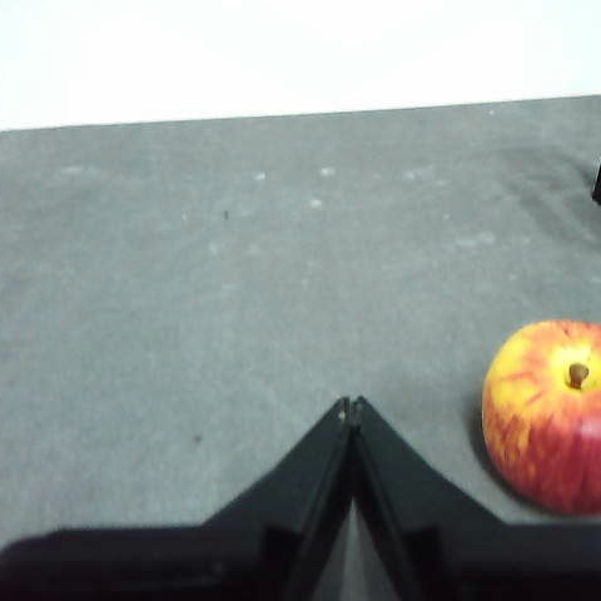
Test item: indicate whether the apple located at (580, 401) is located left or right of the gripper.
right
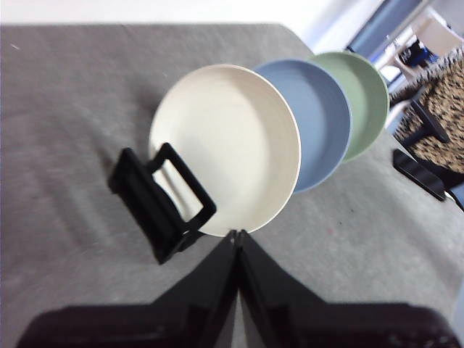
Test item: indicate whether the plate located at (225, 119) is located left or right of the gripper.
left
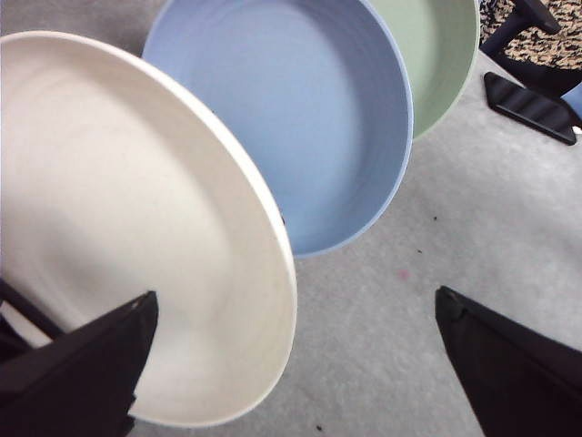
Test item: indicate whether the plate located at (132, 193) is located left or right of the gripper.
left
